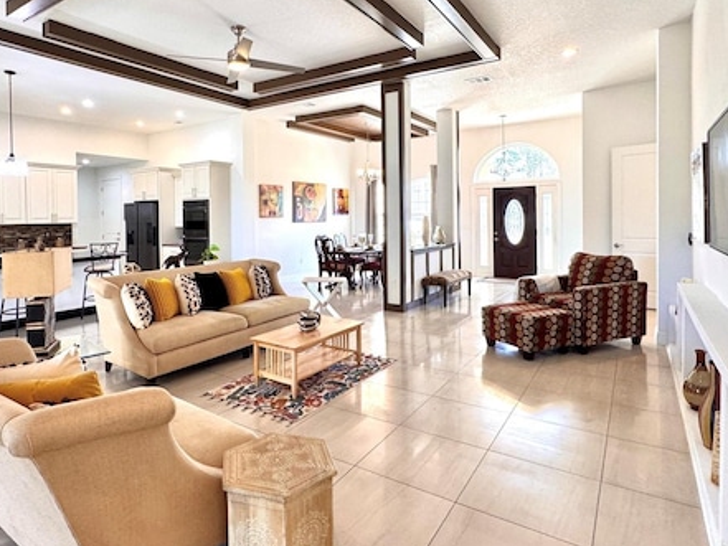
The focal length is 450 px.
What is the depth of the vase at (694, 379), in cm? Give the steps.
Opposite edges: (706, 353), (688, 405)
Physical size ~ 32.0 cm
Size in the image = sqrt((706 - 688)**2 + (405 - 353)**2) = 55 px
Distance from the camera = focal length * physical size / size in the image = 450 * 32.0 / 55 = 261.8 cm
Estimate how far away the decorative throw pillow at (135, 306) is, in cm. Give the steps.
Opposite edges: (128, 283), (146, 329)
Physical size ~ 40.3 cm
Size in the image = sqrt((146 - 128)**2 + (329 - 283)**2) = 49 px
Distance from the camera = focal length * physical size / size in the image = 450 * 40.3 / 49 = 370.1 cm
